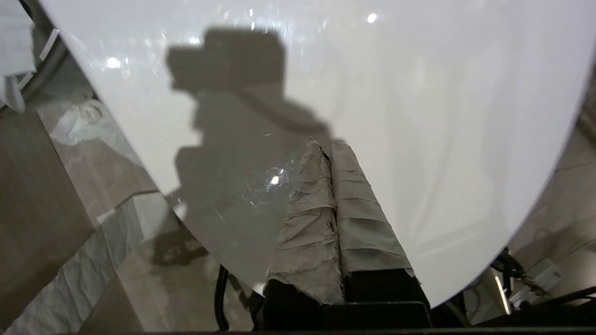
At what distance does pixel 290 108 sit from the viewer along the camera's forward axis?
0.608ft

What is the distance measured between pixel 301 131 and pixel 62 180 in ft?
2.116

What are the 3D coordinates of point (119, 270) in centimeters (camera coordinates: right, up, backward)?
(-44.6, -24.7, -75.7)

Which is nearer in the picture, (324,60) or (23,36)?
(324,60)

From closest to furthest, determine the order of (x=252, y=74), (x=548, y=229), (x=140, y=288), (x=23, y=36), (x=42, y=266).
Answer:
(x=252, y=74) → (x=23, y=36) → (x=42, y=266) → (x=140, y=288) → (x=548, y=229)

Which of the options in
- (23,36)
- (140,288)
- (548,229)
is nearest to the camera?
(23,36)

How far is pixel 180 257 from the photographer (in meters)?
0.775

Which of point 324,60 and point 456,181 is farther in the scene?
point 456,181

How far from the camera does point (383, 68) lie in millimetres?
191

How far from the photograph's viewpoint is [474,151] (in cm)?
24.4

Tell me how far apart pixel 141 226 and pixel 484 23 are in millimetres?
757

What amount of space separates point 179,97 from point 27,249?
53.2cm

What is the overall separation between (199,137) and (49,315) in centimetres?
39.7

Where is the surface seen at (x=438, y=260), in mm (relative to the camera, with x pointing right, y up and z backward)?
(137, -85, -290)

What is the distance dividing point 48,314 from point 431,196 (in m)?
0.485

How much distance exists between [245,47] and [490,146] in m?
0.208

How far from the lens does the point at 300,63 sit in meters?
0.177

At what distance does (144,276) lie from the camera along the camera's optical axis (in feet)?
2.547

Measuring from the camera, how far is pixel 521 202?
0.288 metres

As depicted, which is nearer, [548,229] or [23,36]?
[23,36]

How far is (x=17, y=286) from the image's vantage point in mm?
468

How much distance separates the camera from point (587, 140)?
0.839 m

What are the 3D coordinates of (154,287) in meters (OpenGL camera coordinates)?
(-0.375, -0.305, -0.793)
